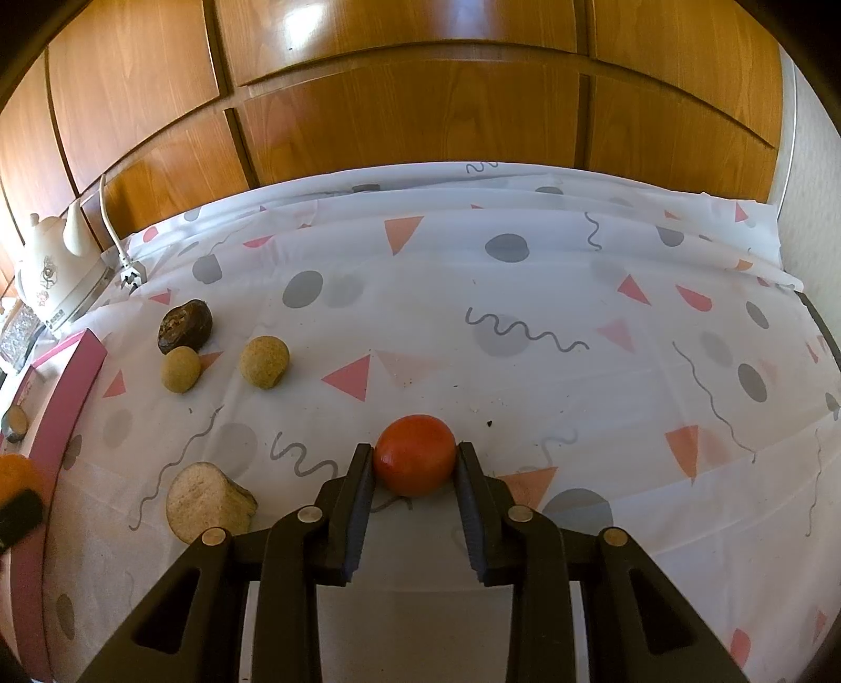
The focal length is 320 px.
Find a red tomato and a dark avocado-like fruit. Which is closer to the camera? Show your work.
Red tomato: pixel (416, 449), depth ≈ 10.5 cm
Dark avocado-like fruit: pixel (188, 326), depth ≈ 16.6 cm
Depths: 10.5 < 16.6
Answer: red tomato
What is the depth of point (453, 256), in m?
0.202
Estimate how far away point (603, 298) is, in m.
0.170
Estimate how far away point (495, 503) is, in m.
0.085
